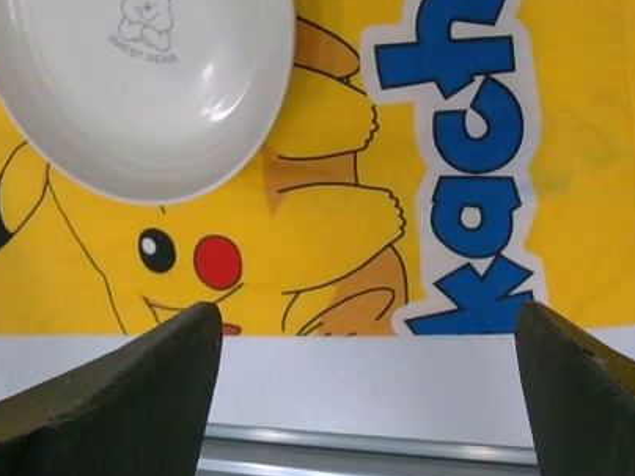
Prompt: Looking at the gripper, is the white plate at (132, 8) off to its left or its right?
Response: The white plate at (132, 8) lies to the gripper's left.

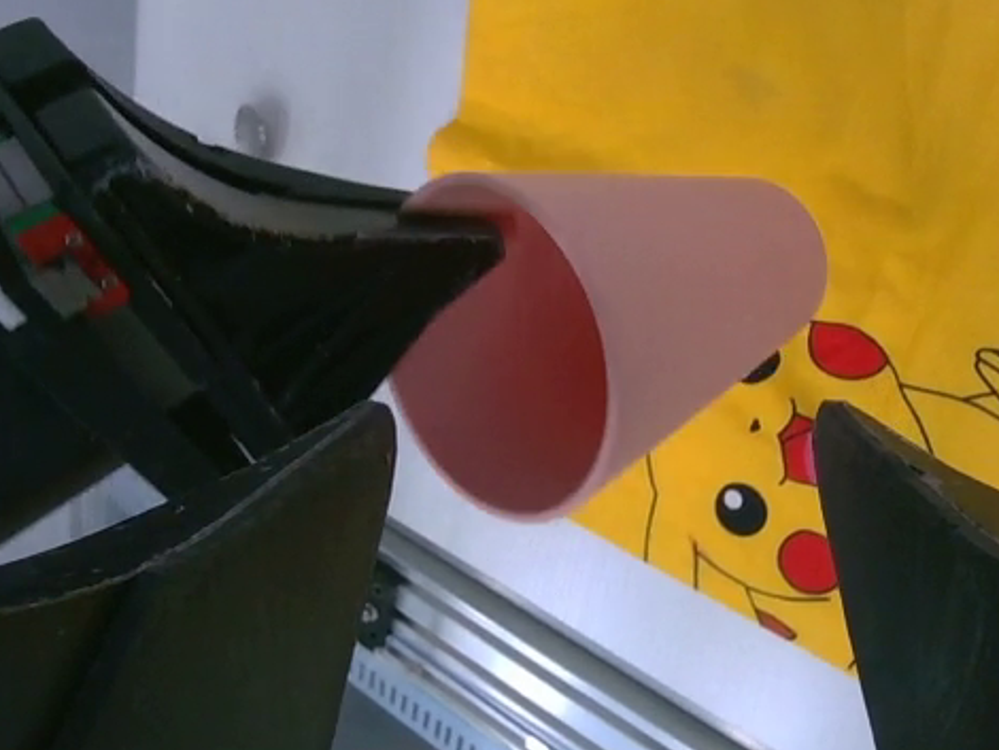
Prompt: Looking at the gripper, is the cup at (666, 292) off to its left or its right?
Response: The cup at (666, 292) lies to the gripper's right.

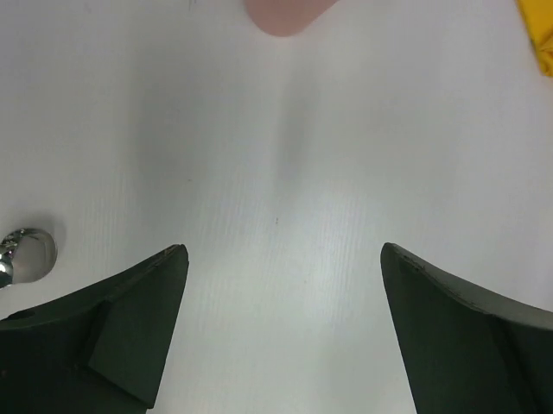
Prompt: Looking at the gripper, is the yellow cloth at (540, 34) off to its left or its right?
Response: The yellow cloth at (540, 34) lies to the gripper's right.

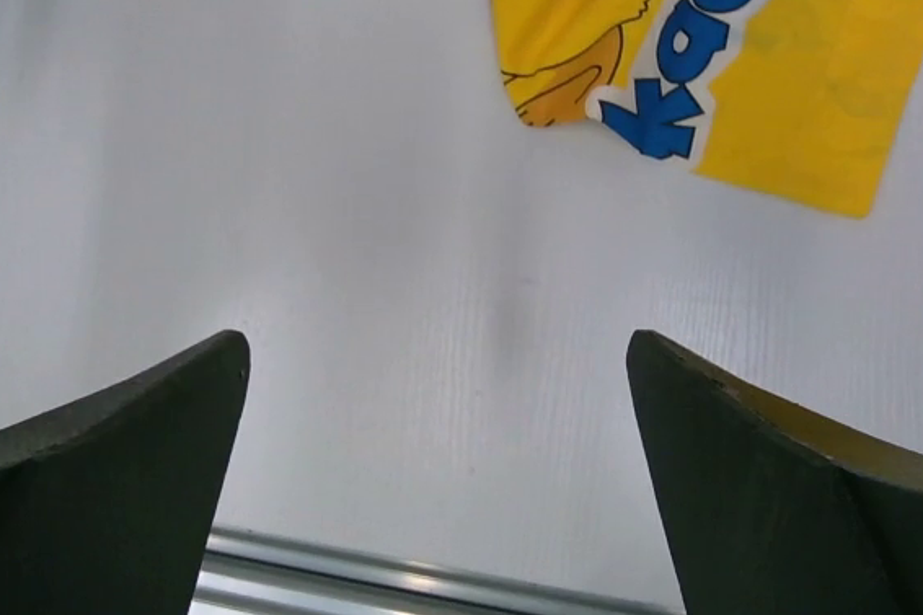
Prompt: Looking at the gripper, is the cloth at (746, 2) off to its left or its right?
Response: The cloth at (746, 2) lies to the gripper's right.

